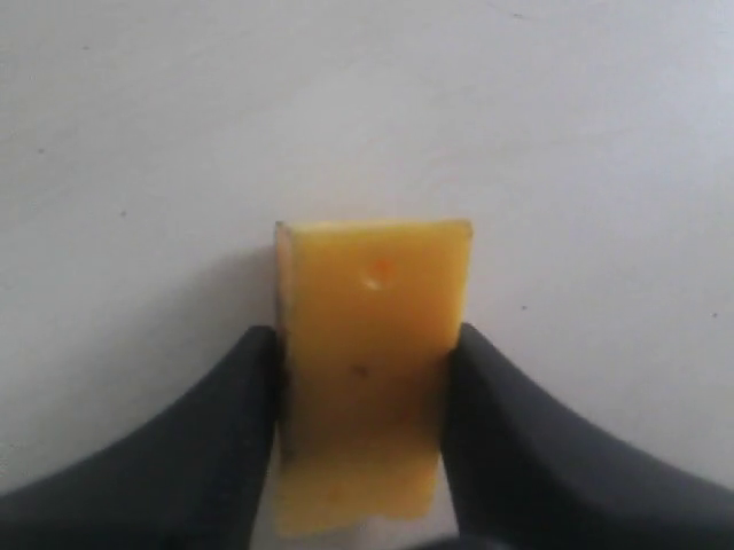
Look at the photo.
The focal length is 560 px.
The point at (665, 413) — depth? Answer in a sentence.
Along the camera's viewing axis, the point at (665, 413) is 13.5 cm out.
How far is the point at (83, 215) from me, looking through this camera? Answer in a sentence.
By my estimate, the point at (83, 215) is 13.3 cm from the camera.
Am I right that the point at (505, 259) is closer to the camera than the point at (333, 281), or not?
No.
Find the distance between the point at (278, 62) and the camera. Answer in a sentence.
The distance between the lens and the point at (278, 62) is 14.9 cm.
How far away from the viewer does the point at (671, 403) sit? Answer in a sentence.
Seen from the camera, the point at (671, 403) lies at a depth of 13.6 cm.
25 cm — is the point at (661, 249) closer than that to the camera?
Yes.
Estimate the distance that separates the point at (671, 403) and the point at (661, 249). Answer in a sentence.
The real-world distance between the point at (671, 403) and the point at (661, 249) is approximately 3.9 cm.
